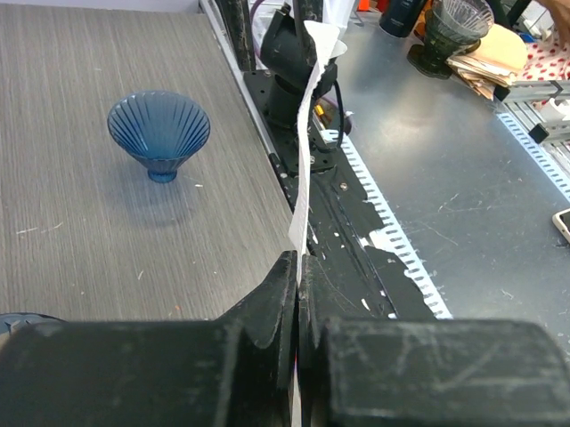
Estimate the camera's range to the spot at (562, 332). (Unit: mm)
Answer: The camera is 450 mm from the spot at (562, 332).
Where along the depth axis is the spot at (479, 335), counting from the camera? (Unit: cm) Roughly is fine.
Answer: About 3 cm from the camera.
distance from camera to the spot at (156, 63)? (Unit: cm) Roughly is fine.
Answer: It's roughly 55 cm from the lens.
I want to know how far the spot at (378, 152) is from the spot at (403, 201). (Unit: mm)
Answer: I get 89 mm.
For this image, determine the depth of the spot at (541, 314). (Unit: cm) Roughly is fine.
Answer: It's roughly 46 cm from the lens.
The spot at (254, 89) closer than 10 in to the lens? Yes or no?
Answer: No
